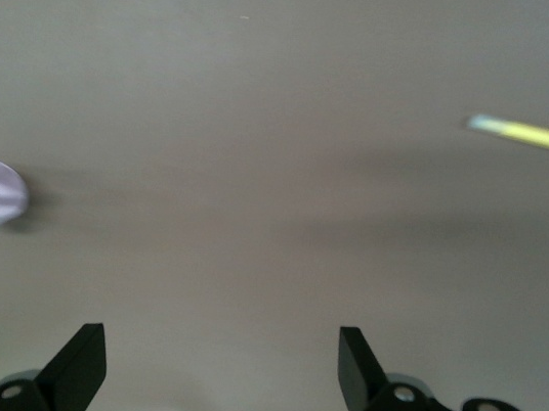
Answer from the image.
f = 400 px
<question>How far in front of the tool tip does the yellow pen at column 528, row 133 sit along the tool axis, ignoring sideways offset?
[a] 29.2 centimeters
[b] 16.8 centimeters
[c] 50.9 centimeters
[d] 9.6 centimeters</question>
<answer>[a]</answer>
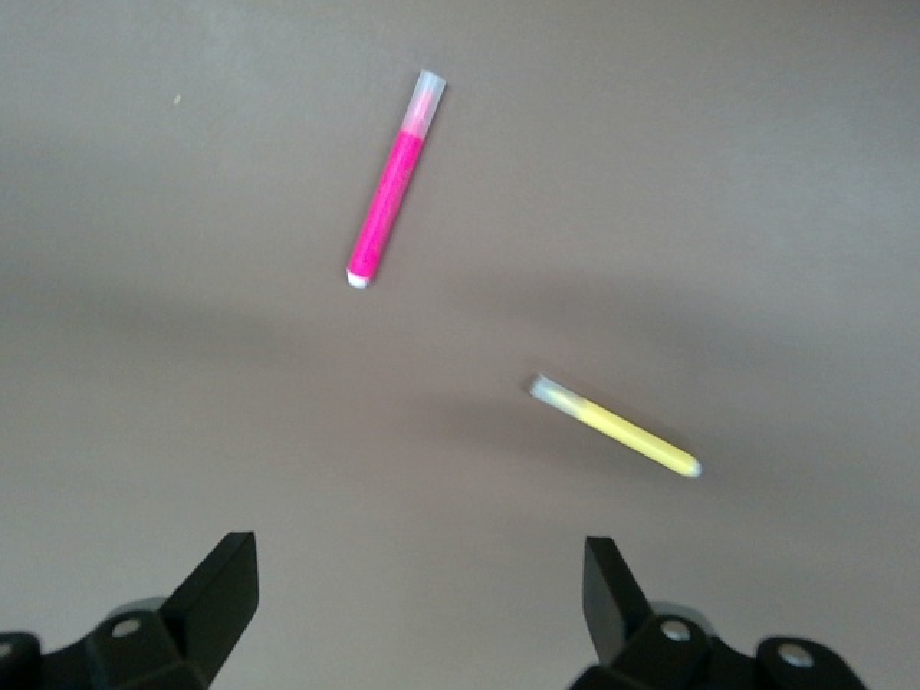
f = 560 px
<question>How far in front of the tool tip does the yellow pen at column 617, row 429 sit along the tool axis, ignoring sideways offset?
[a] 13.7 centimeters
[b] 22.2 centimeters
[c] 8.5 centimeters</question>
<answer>[b]</answer>
